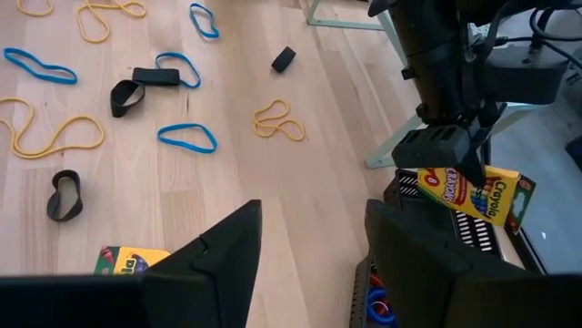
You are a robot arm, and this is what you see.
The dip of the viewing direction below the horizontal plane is 57 deg.
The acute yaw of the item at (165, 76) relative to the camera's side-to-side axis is 10 deg.
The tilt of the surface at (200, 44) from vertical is 90 deg.
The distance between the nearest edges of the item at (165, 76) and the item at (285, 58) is 14.6 cm.
